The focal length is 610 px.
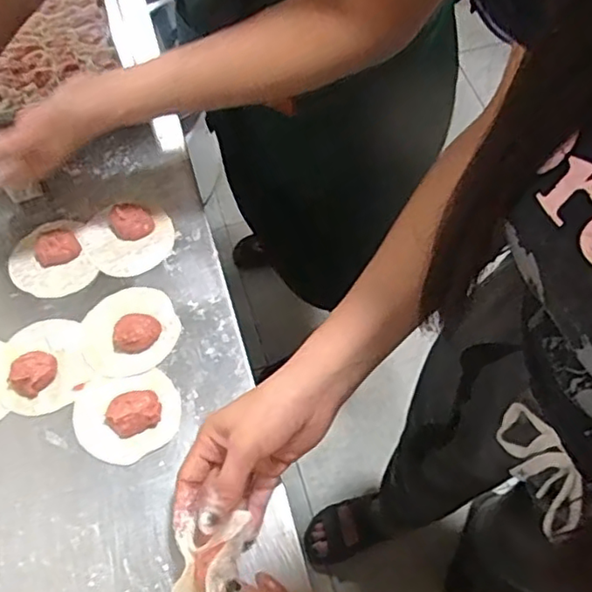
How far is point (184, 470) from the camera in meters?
0.423

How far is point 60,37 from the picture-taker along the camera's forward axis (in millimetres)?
659

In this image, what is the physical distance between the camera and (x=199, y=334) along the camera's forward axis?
52.7 cm

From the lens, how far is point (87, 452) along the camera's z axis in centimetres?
48.0

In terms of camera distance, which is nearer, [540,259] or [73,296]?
[540,259]

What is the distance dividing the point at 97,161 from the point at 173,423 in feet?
0.945

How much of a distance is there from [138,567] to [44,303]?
0.783 ft

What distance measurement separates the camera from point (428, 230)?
1.336ft

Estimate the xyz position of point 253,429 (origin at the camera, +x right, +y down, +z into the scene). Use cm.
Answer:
(-2.7, 8.6, 39.5)

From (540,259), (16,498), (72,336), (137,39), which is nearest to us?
(540,259)

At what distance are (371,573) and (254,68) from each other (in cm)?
100.1

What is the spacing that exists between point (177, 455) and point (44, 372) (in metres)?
0.128

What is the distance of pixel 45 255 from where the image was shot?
550 mm

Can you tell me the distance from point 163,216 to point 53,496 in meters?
0.266

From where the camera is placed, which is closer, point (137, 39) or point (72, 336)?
point (72, 336)

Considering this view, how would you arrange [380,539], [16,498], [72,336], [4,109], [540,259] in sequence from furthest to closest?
[380,539] → [4,109] → [72,336] → [16,498] → [540,259]

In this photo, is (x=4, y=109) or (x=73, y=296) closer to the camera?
(x=73, y=296)

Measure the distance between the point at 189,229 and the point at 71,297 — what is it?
12.4 centimetres

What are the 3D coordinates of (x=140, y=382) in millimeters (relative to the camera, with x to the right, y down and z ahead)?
(-128, 71, 503)

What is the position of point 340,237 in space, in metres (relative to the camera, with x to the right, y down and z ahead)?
(0.059, -0.079, 0.821)

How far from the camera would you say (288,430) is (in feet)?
1.314

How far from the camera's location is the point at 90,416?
49.0cm

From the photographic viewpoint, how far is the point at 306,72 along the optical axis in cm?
46.7
